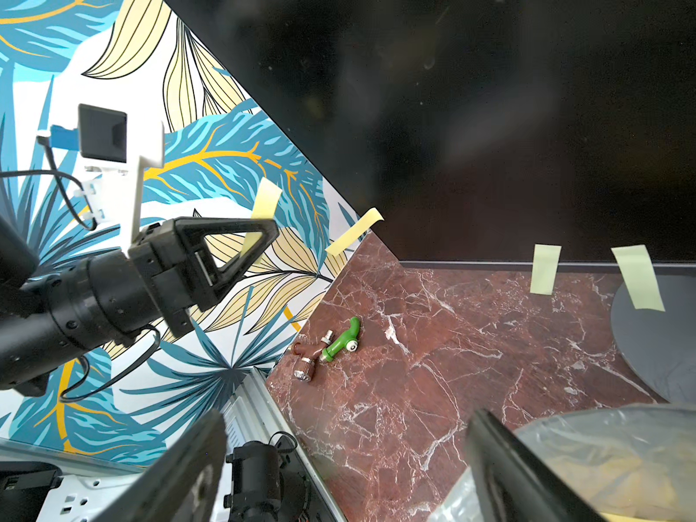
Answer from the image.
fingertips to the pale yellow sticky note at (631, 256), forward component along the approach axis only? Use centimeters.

14.8 centimeters

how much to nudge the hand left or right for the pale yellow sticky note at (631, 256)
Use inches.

right: 8.9 inches

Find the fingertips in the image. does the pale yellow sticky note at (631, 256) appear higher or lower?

higher

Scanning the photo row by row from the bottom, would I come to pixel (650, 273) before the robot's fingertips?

no

